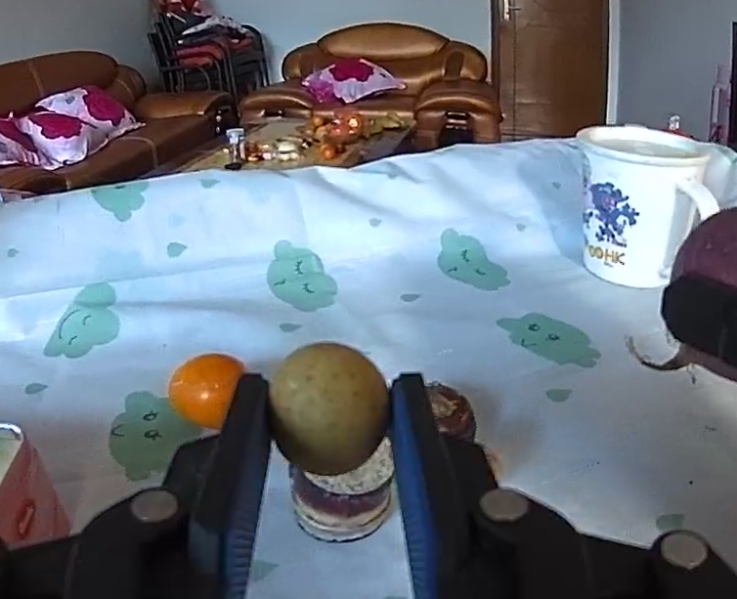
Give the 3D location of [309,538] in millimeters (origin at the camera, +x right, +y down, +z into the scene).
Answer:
(-21, 91, 213)

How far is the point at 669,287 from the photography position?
0.144 m

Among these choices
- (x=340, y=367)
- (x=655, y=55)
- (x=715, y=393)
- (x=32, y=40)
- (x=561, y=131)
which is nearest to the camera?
(x=340, y=367)

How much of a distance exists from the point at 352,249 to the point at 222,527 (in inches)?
13.83

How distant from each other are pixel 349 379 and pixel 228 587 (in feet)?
0.157

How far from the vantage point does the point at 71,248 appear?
1.224 feet

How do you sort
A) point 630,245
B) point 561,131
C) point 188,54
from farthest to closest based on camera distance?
point 561,131 > point 188,54 > point 630,245

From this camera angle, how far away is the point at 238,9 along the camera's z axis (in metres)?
4.061

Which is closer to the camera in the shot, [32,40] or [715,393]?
[715,393]

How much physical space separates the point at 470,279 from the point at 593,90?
421.2cm

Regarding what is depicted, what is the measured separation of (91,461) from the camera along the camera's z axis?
24.2cm

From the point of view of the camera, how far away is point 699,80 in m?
2.580

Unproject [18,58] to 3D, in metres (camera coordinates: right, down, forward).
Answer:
(-1.984, -1.337, 2.763)

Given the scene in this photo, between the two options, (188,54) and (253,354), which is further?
(188,54)

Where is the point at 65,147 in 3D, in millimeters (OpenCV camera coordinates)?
(-1327, -651, 2323)

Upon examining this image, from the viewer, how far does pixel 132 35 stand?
382.9 cm

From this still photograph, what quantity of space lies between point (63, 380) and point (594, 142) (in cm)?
36.9

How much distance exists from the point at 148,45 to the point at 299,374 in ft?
15.199

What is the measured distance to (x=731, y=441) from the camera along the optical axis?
24.1cm

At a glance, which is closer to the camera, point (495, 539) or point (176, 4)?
point (495, 539)

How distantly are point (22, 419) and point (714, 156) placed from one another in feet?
1.930

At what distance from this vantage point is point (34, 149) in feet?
7.174

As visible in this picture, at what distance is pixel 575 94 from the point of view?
4.037 meters
